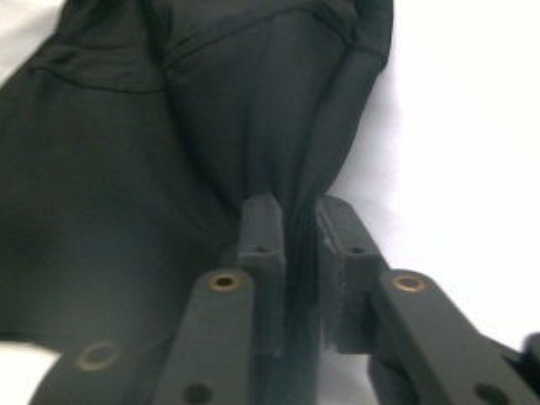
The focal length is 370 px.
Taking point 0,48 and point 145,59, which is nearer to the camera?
point 145,59

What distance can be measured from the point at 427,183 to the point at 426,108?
0.04 m

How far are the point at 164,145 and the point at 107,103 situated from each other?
44mm

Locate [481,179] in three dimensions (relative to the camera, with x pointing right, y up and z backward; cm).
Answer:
(8.4, 0.9, -14.8)

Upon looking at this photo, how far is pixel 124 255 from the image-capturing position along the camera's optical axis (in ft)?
0.48

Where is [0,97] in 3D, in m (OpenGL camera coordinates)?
(-0.154, 0.060, -0.204)

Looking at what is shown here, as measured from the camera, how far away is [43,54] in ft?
0.69

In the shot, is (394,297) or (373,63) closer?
(394,297)

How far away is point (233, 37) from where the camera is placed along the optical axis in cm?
15.8

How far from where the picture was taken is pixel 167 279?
5.50 inches

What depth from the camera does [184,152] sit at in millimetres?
167

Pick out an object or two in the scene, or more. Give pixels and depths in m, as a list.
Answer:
- cloth (71, 184): 0.168 m

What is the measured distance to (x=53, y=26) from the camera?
0.25 m

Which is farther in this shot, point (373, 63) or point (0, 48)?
point (0, 48)

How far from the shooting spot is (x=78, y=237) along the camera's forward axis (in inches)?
6.17

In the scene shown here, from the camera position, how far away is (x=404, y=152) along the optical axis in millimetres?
160

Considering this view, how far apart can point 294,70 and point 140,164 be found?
0.267ft

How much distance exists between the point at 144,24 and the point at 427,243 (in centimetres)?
19.0
